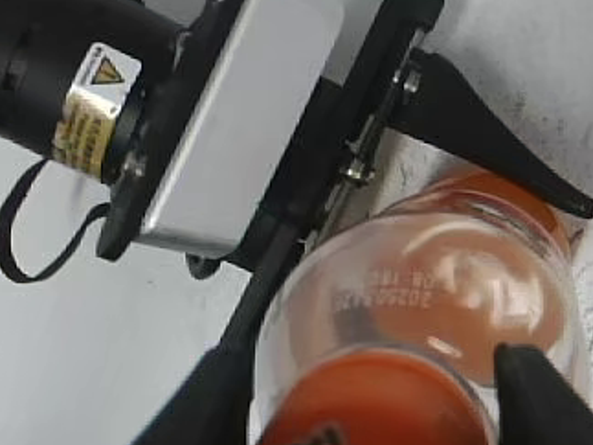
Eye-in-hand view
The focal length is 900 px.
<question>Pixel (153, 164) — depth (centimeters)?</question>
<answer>About 20.7 centimeters.</answer>
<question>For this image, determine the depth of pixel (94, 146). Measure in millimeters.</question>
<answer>About 269 millimeters.</answer>
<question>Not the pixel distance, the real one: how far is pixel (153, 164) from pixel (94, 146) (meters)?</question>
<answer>About 0.068 meters.</answer>
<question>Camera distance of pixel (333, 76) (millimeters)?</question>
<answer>About 340 millimeters.</answer>
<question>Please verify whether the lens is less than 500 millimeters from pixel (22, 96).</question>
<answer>Yes.</answer>
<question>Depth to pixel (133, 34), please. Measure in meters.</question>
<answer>About 0.267 meters.</answer>
